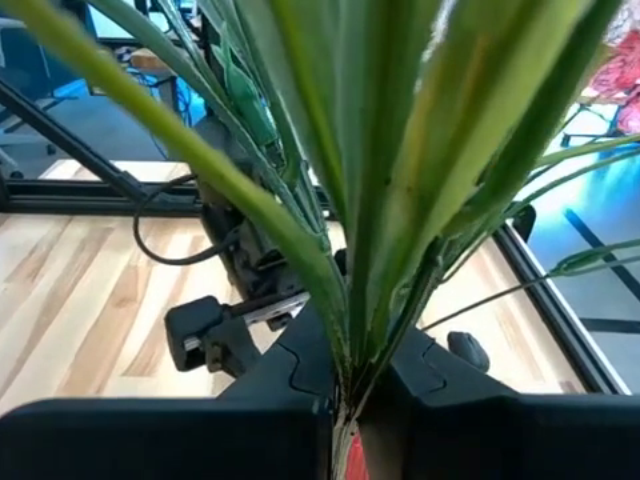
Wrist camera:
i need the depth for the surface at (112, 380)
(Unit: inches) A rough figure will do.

16 in

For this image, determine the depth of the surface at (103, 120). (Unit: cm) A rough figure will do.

311 cm

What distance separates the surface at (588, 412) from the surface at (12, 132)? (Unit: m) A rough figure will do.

3.53 m

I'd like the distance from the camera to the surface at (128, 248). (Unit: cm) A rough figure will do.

57 cm

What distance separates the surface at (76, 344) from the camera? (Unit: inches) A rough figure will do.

17 in

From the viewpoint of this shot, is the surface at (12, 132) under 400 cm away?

yes

